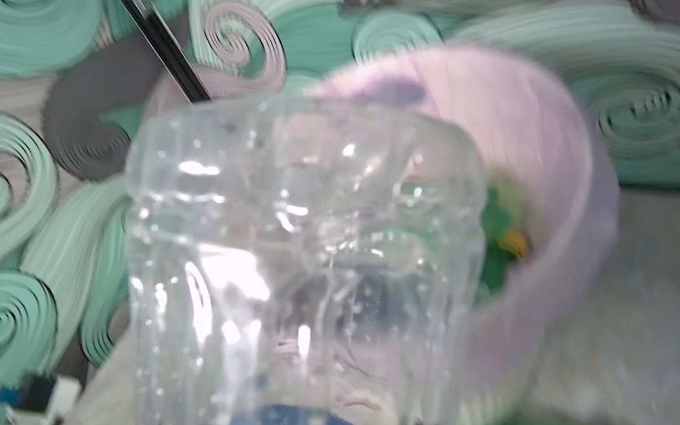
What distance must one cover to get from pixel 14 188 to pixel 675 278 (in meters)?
0.882

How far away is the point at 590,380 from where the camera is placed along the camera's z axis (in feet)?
1.381

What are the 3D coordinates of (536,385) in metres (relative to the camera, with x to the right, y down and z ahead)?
(0.204, 0.173, 0.430)

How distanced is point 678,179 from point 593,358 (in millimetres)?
254

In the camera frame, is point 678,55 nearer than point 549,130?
No

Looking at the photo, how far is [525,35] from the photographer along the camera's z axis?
0.482 metres

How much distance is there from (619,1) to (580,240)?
350 mm

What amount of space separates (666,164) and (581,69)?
16.0 centimetres

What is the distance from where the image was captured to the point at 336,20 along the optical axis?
21.98 inches

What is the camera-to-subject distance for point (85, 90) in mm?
610

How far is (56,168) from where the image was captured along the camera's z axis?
0.582 m

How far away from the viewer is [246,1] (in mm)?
589

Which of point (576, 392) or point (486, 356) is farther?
point (576, 392)

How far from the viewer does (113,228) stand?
680 millimetres

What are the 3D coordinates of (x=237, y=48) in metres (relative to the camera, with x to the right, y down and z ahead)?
(-0.187, -0.275, 0.667)

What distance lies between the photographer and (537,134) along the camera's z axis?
0.971 feet

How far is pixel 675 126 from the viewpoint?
1.626ft

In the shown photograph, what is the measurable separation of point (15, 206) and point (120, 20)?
36.1 centimetres

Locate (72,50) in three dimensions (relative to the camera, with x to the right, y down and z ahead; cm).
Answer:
(-45.4, -25.7, 58.7)

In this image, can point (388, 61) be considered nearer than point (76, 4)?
Yes

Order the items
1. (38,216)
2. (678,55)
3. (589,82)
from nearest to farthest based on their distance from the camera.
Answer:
(678,55), (589,82), (38,216)

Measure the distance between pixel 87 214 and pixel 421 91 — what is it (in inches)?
24.14

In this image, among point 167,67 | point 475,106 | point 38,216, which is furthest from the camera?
point 167,67
